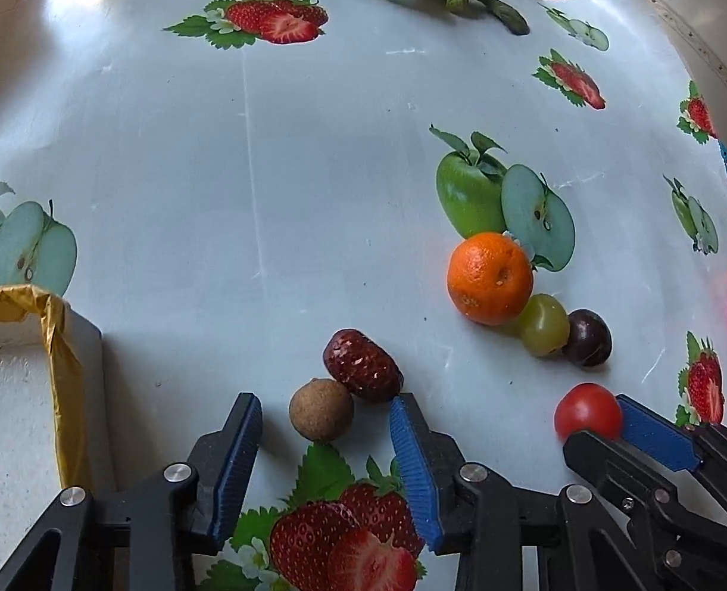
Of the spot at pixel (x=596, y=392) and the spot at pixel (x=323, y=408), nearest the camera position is the spot at pixel (x=323, y=408).
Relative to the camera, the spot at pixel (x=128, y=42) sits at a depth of 136 mm.
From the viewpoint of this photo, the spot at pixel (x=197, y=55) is 145 mm away.
